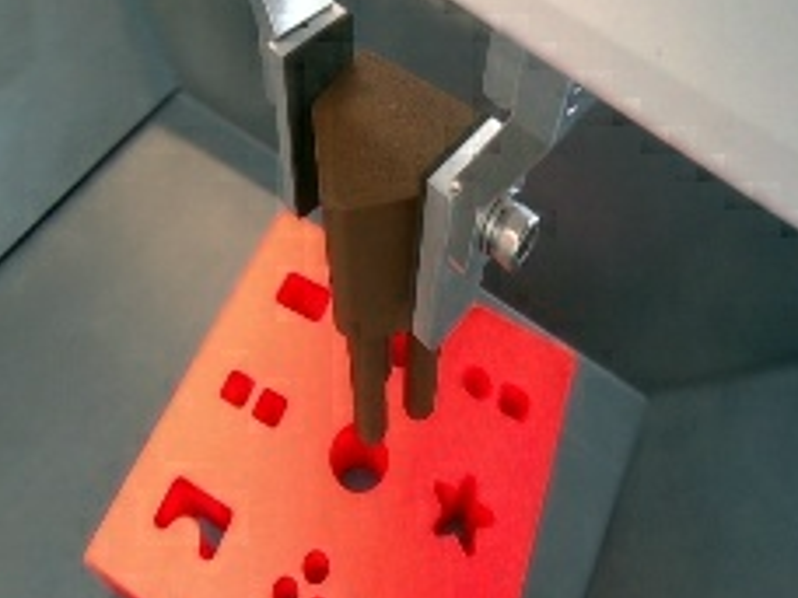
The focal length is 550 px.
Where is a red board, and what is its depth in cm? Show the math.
Position in the image: (236, 529)
Opposite edges: (171, 398), (520, 592)
Size in the image = sqrt((520 - 171)**2 + (592 - 398)**2) = 399 px
Actual size ~ 23.1 cm
Depth = focal length * actual size / size in the image = 550 * 23.1 / 399 = 31.8 cm
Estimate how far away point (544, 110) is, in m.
0.098
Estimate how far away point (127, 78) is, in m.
0.531
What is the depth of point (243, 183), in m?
0.508
